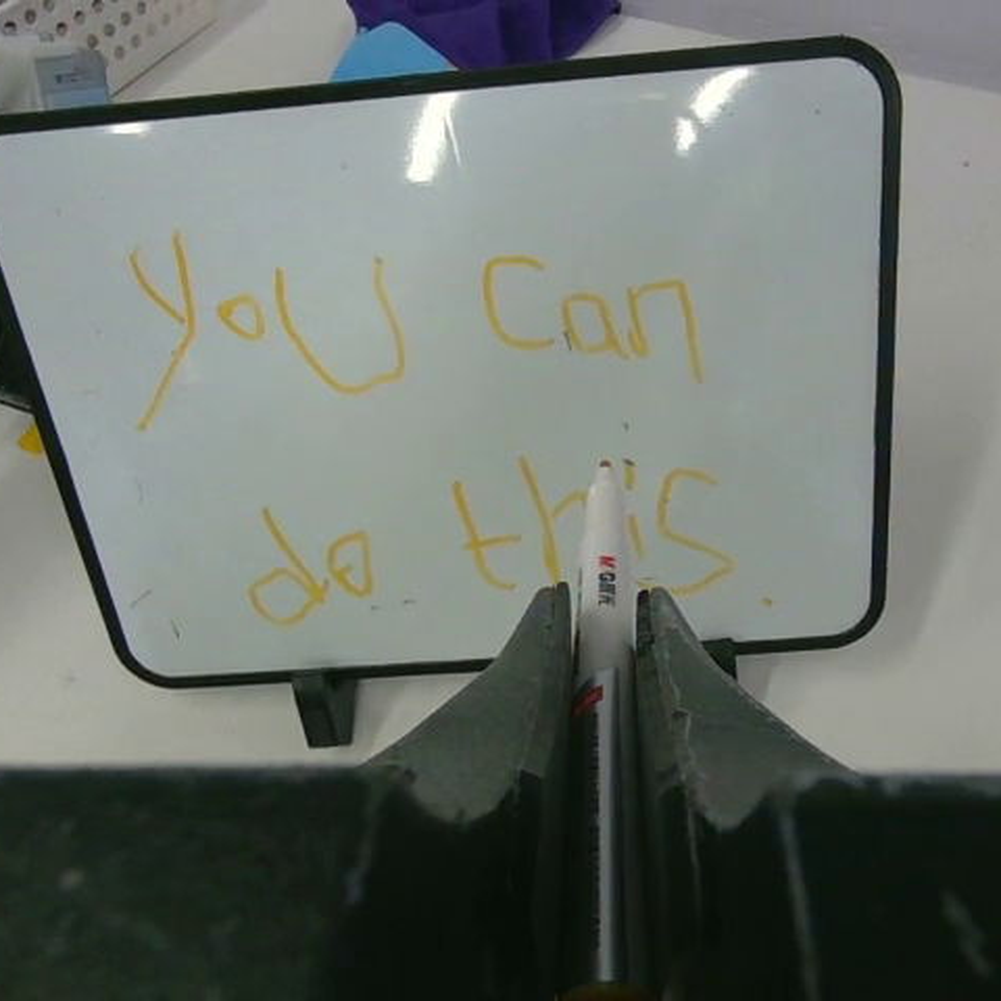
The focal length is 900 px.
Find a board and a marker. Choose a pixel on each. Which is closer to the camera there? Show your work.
Board: pixel (384, 297), depth ≈ 29.8 cm
Marker: pixel (599, 814), depth ≈ 9.5 cm
Depths: 9.5 < 29.8
Answer: marker
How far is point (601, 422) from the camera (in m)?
0.311
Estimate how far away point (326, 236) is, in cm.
29.1
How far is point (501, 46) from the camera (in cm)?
57.2
